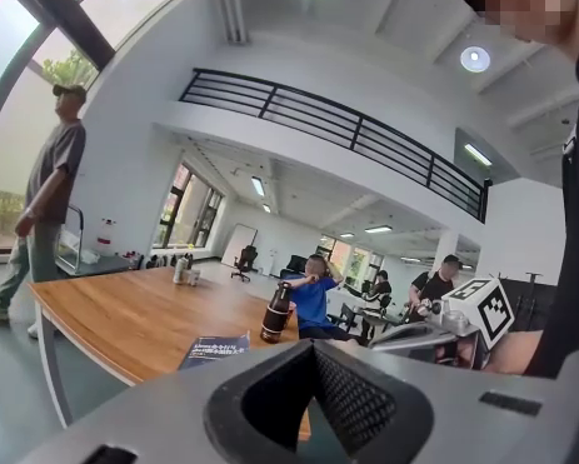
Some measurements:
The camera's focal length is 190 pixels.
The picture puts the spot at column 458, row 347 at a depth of 0.5 feet.
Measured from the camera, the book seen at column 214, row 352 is 1.5 feet away.
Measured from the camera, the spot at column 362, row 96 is 9.6 feet away.
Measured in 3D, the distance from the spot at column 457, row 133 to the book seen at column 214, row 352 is 18.3 feet.
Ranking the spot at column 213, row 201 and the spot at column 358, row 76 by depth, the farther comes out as the spot at column 213, row 201.
